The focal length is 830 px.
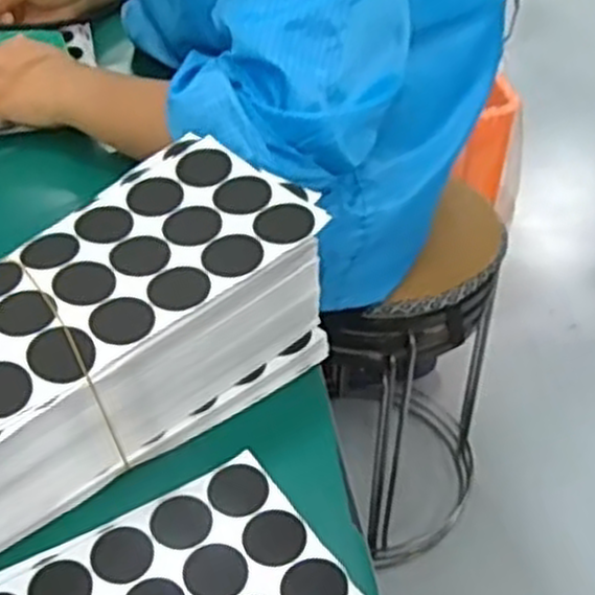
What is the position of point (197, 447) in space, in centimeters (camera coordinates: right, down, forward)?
(-6.1, 9.1, 49.1)

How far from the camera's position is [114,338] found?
0.426 meters

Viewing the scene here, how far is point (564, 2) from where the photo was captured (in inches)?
102.46

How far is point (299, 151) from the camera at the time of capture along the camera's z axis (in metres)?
0.632

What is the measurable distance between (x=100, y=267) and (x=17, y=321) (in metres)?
0.059

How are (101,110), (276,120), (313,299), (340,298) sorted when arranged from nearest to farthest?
(313,299) → (276,120) → (101,110) → (340,298)

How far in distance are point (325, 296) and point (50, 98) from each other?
338mm

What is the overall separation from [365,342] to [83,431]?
0.575 m

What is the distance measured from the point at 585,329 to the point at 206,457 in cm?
129.3

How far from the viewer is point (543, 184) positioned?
2.378m

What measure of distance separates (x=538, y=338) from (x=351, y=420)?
0.442 metres

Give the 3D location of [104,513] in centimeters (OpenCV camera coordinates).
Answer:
(-11.3, 12.6, 46.0)

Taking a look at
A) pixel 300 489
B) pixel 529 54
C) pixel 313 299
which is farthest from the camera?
pixel 529 54

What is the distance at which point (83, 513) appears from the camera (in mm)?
461

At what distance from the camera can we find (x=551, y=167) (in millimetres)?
2402

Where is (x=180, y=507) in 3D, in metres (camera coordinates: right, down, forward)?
(-0.066, 0.119, 0.453)

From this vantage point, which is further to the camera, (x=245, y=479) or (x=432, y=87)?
(x=432, y=87)

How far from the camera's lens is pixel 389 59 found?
0.679 meters

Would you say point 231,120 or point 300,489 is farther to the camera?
point 231,120

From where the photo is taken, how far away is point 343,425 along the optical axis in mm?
1468

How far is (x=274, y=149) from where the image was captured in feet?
2.050

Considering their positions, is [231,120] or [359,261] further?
[359,261]

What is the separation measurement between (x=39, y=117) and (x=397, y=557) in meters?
0.833
